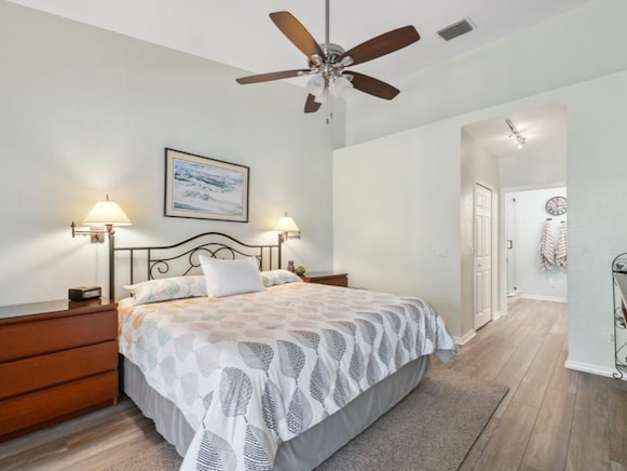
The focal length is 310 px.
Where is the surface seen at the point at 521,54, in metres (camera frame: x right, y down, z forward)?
(2.41, -2.09, 3.62)

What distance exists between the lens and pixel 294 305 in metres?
2.47

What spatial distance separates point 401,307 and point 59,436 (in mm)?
2487

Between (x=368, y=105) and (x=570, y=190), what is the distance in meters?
3.12

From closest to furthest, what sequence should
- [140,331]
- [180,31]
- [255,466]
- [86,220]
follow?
[255,466]
[140,331]
[86,220]
[180,31]

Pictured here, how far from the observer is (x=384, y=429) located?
6.65 ft

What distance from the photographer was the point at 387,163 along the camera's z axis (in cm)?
439

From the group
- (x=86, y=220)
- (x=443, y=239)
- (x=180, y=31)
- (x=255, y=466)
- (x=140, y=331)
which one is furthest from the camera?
(x=443, y=239)

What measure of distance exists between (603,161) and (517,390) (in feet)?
7.36

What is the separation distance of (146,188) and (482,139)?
13.8 feet

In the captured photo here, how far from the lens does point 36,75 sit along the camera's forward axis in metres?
2.54

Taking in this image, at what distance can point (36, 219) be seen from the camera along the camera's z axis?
251 centimetres

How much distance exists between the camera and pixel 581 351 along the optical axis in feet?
9.71

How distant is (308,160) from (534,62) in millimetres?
2964

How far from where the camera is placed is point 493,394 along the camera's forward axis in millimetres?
2458

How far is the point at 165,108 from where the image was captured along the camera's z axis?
3246 millimetres

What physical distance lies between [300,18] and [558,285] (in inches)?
273

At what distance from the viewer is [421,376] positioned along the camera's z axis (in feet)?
8.41

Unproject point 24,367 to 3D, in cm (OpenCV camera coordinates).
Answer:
(-185, 84, 193)

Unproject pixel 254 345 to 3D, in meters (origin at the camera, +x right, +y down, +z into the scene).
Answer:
(-0.30, 0.55, 1.53)

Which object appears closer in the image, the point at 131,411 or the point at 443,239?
the point at 131,411

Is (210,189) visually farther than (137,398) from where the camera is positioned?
Yes

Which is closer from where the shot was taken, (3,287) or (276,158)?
(3,287)
